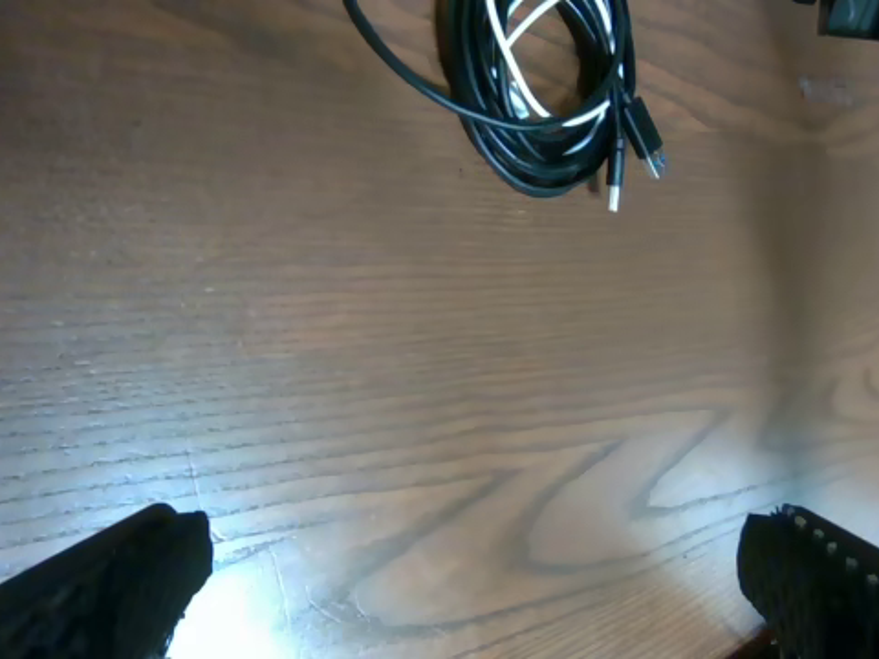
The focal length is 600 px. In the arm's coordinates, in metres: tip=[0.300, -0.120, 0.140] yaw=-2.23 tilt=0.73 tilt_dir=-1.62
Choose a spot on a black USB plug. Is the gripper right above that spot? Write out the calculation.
Black USB plug: at (643, 136)
Spot straight below the gripper: (227, 397)
Error right in the picture ≈ 0.193 m
Error up in the picture ≈ 0.119 m
Picture right, in the arm's axes = (cos(yaw), sin(yaw)) = (cos(-2.23), sin(-2.23)) = (-0.612, -0.790)
Picture up, in the arm's axes = (-sin(yaw), cos(yaw)) = (0.790, -0.612)
Move = error right × picture right + error up × picture up = 0.193 × (-0.612, -0.790) + 0.119 × (0.790, -0.612) = (-0.024, -0.225) m
Target = tip + move = (0.300, -0.120) + (-0.024, -0.225) = (0.276, -0.345) m
Length of the move = √((-0.024)² + (-0.225)²) = 0.226 m
Lined up (within 0.02 m)? 0.226 ≥ 0.02, so no
